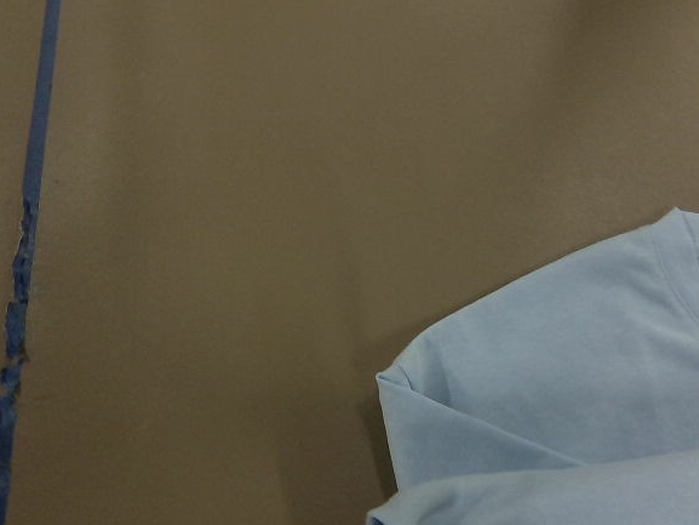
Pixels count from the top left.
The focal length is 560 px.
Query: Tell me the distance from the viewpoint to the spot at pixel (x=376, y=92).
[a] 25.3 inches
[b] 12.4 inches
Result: [b]
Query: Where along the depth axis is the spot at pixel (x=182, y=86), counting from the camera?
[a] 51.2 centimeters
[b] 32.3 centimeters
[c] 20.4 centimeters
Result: [b]
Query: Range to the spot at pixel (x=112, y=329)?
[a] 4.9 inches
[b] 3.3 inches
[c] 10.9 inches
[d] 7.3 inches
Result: [c]
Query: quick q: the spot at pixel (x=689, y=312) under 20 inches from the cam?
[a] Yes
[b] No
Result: [a]
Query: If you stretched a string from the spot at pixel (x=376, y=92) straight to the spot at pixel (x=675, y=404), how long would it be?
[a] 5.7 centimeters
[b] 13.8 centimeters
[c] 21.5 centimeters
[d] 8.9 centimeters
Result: [c]
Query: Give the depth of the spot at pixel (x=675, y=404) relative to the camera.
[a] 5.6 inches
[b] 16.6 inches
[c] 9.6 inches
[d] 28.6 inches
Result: [c]
